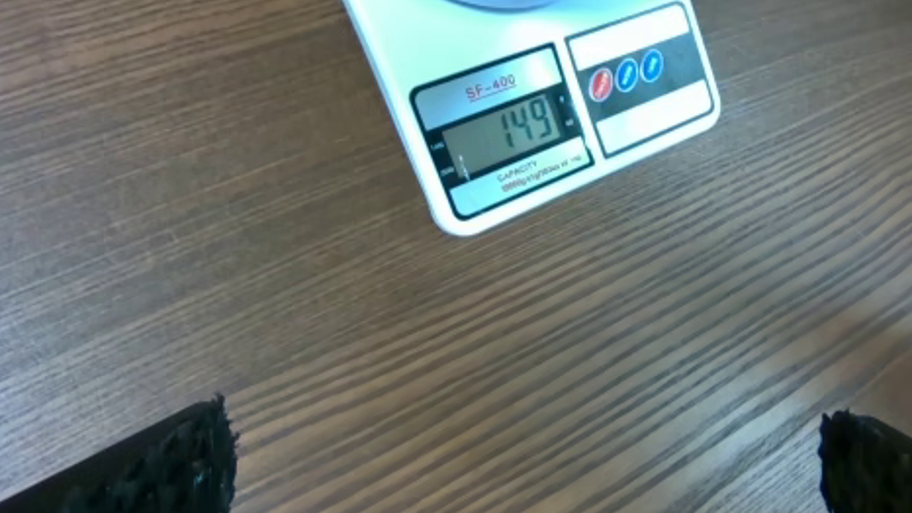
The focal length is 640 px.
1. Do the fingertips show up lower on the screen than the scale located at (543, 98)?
Yes.
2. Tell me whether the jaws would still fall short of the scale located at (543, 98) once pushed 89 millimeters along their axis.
Yes.
